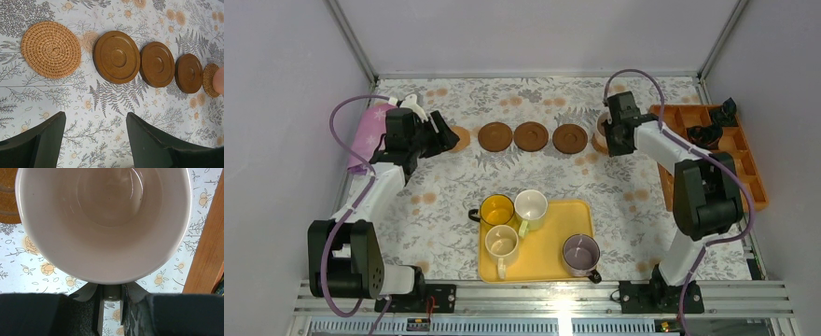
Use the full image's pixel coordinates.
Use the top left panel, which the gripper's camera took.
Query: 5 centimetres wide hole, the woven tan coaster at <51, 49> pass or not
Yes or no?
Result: No
